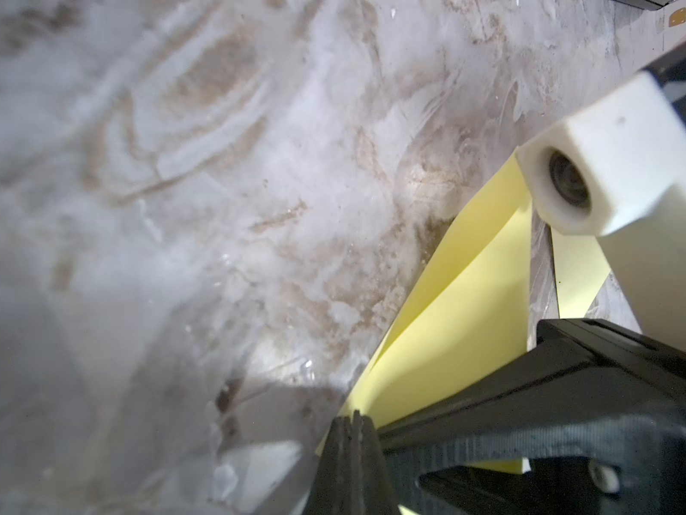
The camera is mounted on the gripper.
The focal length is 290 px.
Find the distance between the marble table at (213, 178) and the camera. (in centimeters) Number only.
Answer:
7.4
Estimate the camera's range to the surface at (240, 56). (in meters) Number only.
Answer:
0.077
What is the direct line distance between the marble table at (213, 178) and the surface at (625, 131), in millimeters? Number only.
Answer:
99
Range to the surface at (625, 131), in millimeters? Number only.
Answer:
66
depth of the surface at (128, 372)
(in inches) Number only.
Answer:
2.5
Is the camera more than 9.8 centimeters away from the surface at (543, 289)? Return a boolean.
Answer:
true
